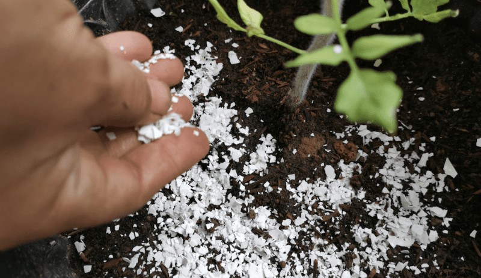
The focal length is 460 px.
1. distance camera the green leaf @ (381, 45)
10.6 inches.
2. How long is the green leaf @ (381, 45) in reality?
1.7 inches.
